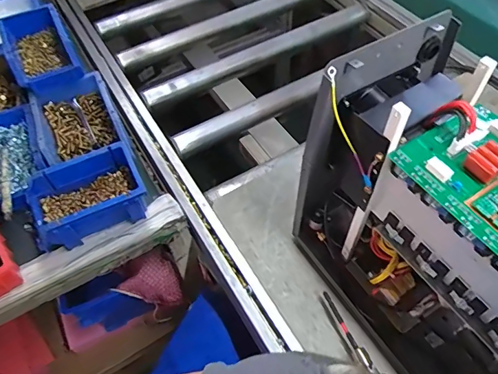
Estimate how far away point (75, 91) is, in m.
0.64
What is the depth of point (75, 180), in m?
0.56
